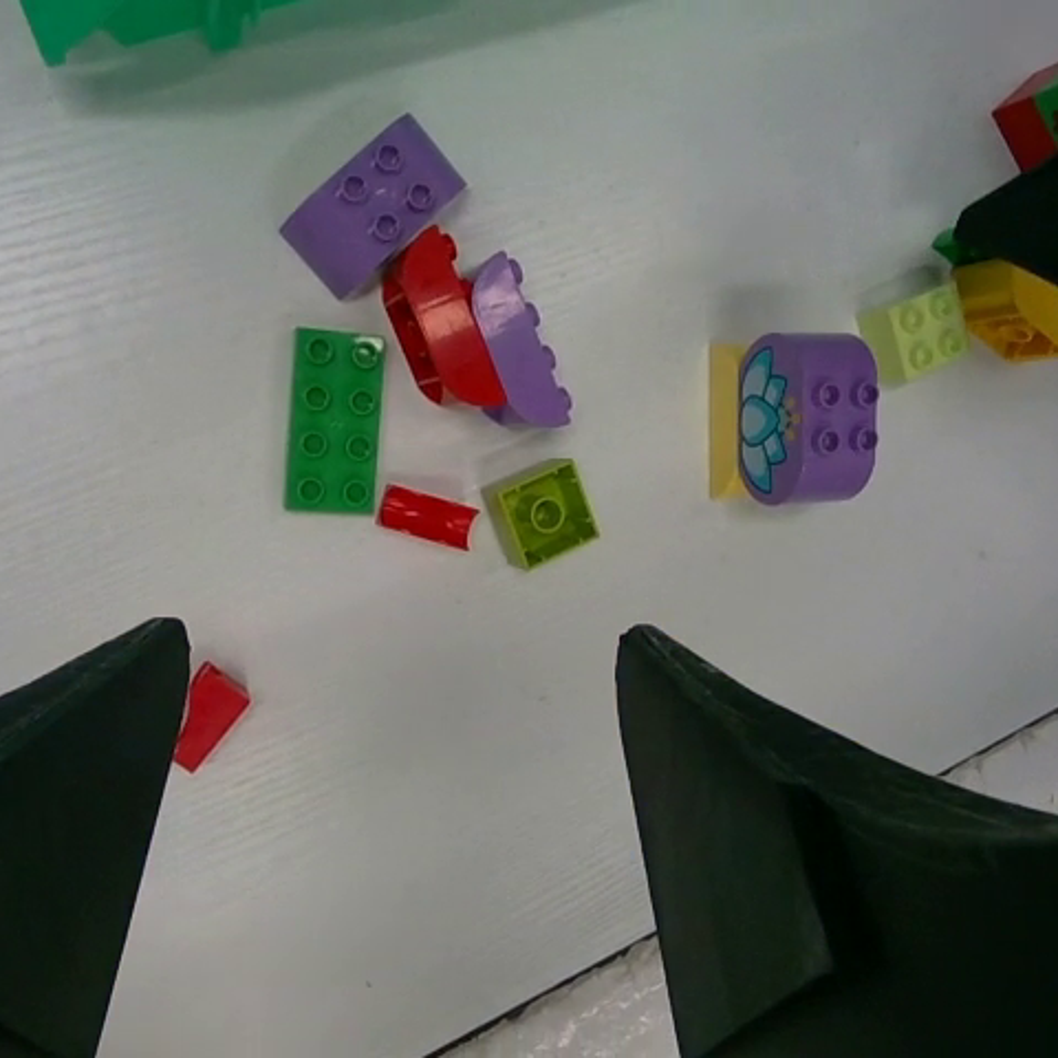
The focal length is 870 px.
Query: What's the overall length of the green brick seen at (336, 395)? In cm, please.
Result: 6 cm.
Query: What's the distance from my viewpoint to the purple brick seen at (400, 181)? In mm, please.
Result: 287 mm.
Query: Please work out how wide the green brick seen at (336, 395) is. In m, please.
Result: 0.03 m.
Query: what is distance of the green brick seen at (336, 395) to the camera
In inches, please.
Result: 12 in.
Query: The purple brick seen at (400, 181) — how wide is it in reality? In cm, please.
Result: 3 cm.
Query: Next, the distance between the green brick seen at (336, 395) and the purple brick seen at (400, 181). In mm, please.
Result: 74 mm.
